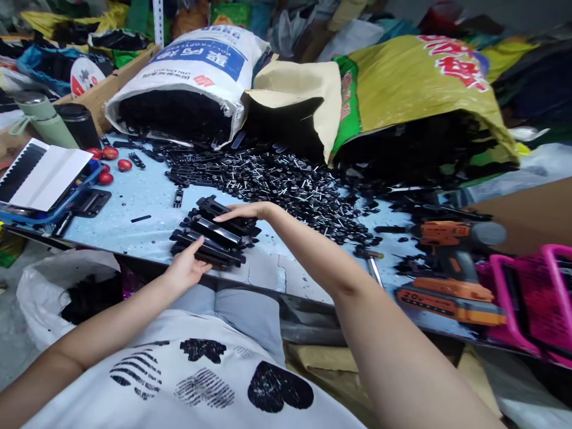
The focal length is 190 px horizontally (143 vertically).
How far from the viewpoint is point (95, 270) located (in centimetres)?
60.3

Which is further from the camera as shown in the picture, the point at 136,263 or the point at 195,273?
the point at 136,263

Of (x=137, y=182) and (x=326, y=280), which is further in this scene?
(x=137, y=182)

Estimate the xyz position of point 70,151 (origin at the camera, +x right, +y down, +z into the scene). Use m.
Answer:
(-0.457, -0.197, 0.270)

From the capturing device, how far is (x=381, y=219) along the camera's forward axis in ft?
2.65

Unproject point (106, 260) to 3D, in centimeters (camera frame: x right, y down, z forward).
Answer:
(-64.4, 24.6, 52.2)

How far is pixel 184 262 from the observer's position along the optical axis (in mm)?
285

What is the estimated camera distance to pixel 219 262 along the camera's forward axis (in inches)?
15.66

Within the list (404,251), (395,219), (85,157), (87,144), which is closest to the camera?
(85,157)

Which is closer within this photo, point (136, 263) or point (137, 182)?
point (137, 182)

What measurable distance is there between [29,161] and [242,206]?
50.3 centimetres

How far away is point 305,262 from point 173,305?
29.5 cm

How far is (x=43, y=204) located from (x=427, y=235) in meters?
0.84

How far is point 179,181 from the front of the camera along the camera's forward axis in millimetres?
503

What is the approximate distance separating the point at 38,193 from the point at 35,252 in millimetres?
910

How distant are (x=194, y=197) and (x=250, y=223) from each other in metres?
0.20

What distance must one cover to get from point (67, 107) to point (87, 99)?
114mm

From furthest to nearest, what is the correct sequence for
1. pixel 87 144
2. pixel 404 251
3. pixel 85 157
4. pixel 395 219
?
pixel 395 219 > pixel 404 251 > pixel 87 144 > pixel 85 157

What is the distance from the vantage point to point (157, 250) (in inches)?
14.34

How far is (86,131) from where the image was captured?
361mm

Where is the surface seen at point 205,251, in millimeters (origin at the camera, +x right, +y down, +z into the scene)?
(-158, 109, 383)

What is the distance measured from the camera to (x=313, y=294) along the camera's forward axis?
0.50 meters

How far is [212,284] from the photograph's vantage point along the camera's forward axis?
479mm
